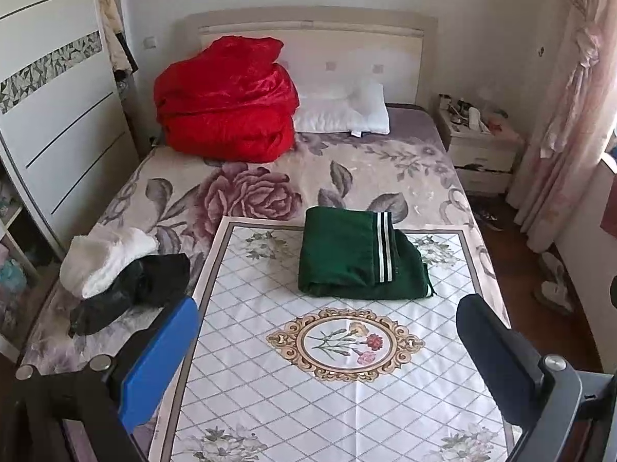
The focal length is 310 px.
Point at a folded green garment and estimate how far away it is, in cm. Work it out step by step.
Position in the image: (359, 256)
Edge pixels: (301, 249), (422, 260)
Size in the image = sqrt((422 - 301)**2 + (260 - 249)**2) = 121 px
Real size ~ 35.6 cm
Depth = focal length * real size / size in the image = 310 * 35.6 / 121 = 91.2 cm
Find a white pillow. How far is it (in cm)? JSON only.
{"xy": [344, 108], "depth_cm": 151.9}
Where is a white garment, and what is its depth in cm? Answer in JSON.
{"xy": [105, 261], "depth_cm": 69.4}
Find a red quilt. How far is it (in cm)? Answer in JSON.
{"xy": [226, 108], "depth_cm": 117.8}
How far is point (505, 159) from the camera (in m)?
1.68
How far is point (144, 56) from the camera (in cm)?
172.0
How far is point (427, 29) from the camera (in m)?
1.52
